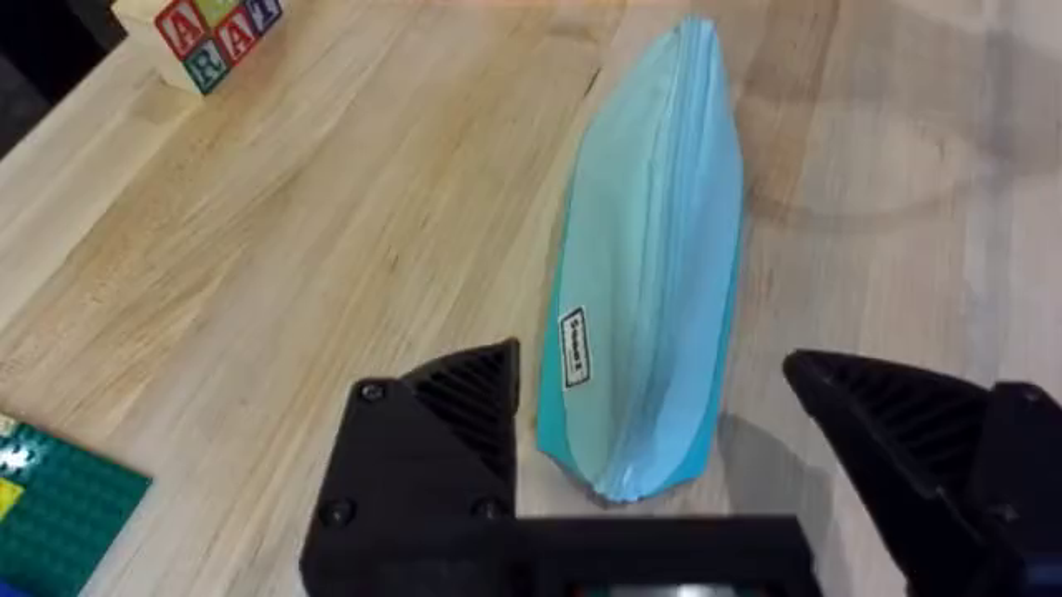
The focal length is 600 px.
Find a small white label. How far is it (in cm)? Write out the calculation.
Location: (576, 347)
Edge pixels: (571, 313), (578, 384)
Size in pixels = √((578 - 571)² + (384 - 313)²) = 71 px
Actual size ≈ 3.1 cm
Depth = focal length · actual size / size in pixels = 600 · 3.1 / 71 = 26.2 cm
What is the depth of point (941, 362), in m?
0.293
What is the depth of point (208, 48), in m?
0.376
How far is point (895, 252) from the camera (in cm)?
32.2
